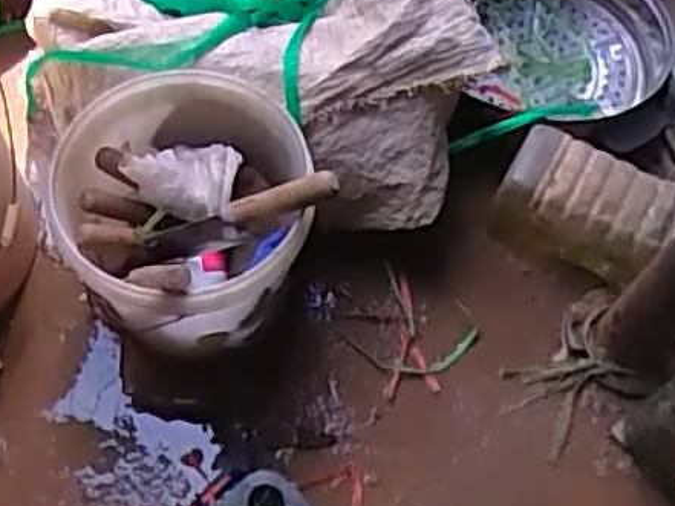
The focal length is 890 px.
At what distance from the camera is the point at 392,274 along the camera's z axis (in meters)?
1.030

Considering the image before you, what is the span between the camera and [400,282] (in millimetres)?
1029

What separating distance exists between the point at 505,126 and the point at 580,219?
140mm

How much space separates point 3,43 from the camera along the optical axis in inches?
42.49

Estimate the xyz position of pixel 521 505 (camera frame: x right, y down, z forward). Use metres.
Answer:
(0.173, 0.243, 0.955)

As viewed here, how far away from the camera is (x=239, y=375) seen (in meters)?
0.966

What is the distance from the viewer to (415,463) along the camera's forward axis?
0.967 metres

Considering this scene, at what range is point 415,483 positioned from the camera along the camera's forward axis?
96.2 centimetres

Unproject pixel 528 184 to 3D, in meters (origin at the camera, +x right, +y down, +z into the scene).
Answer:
(0.196, -0.075, 0.980)

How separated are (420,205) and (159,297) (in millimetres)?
305

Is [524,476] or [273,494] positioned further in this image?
[524,476]

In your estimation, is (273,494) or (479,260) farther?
(479,260)

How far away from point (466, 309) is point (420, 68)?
0.283 meters

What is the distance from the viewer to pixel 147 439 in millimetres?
944

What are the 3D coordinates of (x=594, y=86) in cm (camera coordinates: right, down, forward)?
(31.1, -20.9, 115.0)

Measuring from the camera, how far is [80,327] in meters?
0.986

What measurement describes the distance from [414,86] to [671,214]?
293 mm

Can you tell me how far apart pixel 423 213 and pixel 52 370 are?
1.431 ft

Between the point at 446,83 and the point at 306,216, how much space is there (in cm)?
21.6

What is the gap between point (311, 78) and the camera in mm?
891
